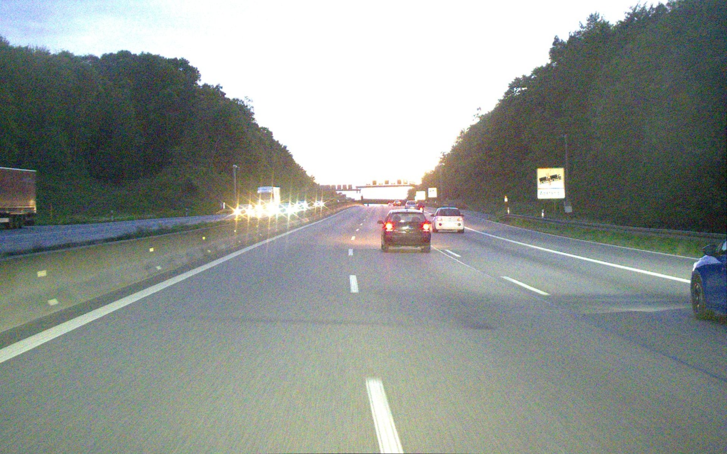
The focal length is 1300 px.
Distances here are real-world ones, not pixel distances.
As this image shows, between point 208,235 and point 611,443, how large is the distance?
29.6m

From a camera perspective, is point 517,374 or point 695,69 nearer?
point 517,374

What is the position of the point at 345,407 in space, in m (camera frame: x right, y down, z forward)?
(-0.12, 1.42, 9.98)

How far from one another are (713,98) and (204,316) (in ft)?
198

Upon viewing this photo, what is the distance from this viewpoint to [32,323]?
53.1ft

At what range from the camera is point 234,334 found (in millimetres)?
15507

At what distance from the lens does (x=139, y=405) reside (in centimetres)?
994

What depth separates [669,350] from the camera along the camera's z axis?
1427 cm

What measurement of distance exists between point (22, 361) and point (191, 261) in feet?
64.1

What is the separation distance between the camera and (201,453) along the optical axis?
8097mm

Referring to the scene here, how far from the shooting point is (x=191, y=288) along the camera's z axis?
2375cm

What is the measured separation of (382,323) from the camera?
17199 mm

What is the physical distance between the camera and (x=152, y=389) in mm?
10851

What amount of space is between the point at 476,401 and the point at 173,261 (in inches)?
790

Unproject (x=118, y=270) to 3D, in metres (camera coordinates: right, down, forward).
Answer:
(-4.34, 0.85, 23.19)

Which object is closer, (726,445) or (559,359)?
(726,445)

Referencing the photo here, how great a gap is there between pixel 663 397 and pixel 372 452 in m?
3.50

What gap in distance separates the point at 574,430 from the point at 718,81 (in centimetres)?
6764

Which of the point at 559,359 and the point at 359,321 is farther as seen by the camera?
the point at 359,321

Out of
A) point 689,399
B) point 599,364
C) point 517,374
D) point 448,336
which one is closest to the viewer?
point 689,399

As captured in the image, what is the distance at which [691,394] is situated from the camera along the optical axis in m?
11.0

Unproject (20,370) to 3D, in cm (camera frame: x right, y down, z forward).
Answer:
(-312, 134, 1187)

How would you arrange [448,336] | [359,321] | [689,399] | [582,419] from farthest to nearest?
[359,321] → [448,336] → [689,399] → [582,419]
